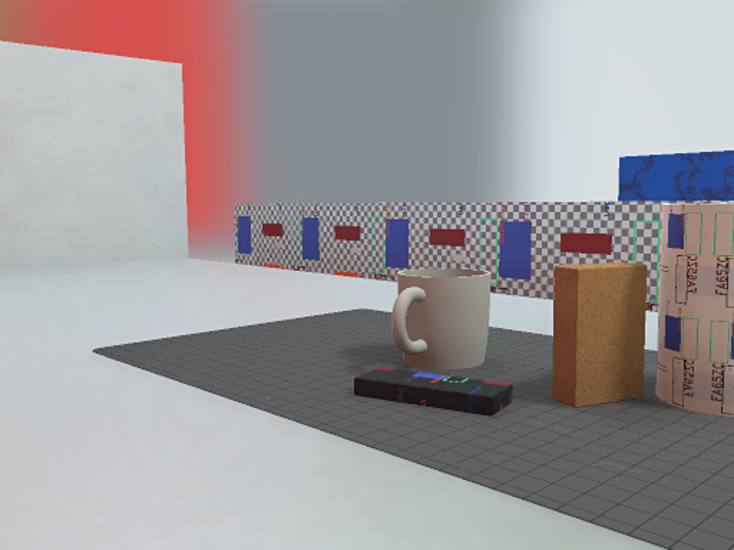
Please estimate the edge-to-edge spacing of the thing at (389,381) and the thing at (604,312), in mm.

27

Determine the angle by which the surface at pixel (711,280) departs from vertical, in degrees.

0

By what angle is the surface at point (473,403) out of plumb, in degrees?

0

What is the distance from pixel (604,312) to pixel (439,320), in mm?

128

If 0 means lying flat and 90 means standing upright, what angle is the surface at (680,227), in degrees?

90

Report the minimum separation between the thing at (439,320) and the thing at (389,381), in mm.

27

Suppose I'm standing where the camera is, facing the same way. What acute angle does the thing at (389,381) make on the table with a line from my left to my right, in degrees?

31

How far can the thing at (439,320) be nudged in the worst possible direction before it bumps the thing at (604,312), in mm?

90

